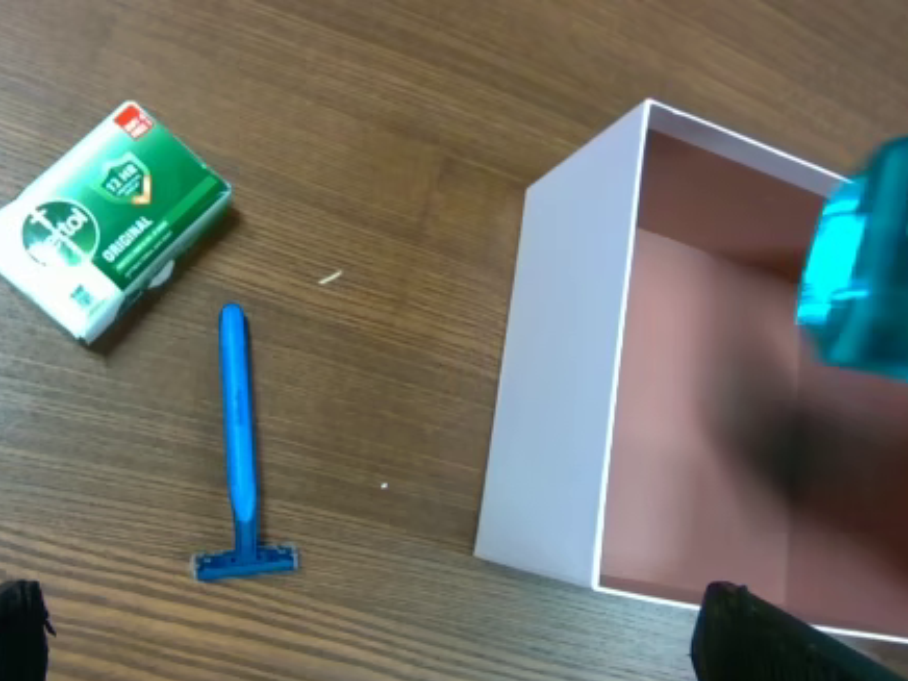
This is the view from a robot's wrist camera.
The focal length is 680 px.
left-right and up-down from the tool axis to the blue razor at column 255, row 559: 5 cm left; 12 cm down.
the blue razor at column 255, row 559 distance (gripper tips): 19 cm.
